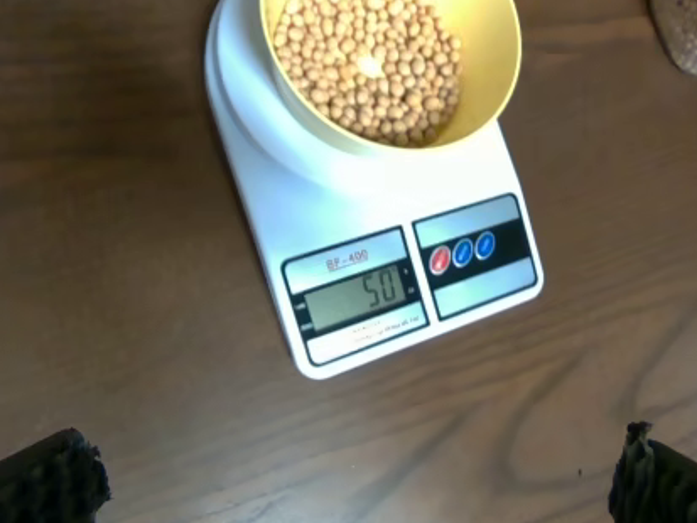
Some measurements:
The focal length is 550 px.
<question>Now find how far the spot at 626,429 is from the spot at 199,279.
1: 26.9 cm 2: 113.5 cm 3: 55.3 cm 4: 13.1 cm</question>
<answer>1</answer>
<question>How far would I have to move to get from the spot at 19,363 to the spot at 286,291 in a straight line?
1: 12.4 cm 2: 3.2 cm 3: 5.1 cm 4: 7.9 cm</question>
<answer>1</answer>
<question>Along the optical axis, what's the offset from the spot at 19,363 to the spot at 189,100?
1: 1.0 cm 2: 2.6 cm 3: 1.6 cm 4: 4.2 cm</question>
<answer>4</answer>
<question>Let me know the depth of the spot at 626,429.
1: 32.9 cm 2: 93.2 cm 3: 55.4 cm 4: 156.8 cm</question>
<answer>1</answer>
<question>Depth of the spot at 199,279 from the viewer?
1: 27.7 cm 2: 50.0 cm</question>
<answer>1</answer>
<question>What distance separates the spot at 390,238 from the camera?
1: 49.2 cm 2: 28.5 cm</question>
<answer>2</answer>
